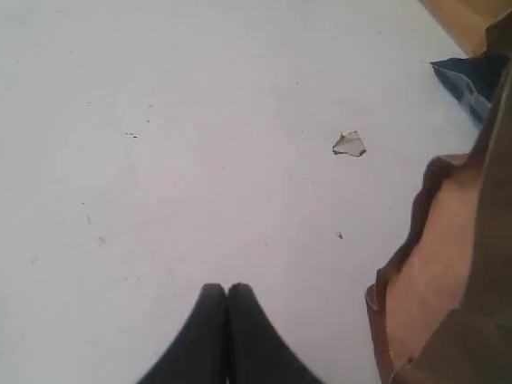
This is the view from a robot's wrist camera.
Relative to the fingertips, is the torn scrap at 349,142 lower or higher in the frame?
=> higher
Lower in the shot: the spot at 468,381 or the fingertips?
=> the spot at 468,381
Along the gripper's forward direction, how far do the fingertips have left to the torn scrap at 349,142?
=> 0.186 m
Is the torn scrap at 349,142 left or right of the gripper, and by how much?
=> 0.083 m to the right
